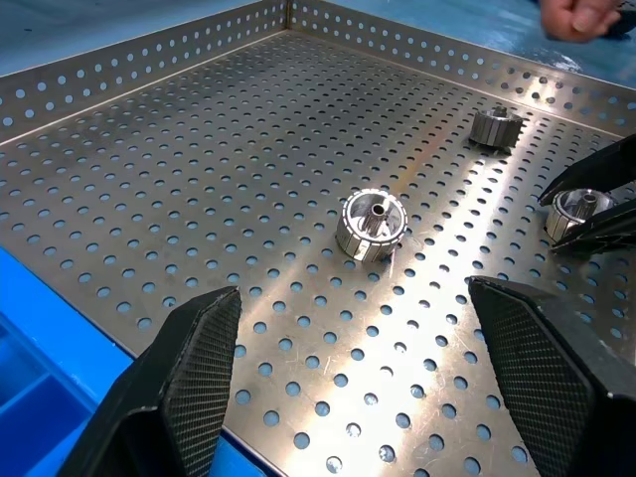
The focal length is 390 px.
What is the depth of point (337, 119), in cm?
38.0
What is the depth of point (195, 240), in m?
0.254
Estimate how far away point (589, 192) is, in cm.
25.7
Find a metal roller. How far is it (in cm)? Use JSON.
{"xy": [372, 226], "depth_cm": 23.8}
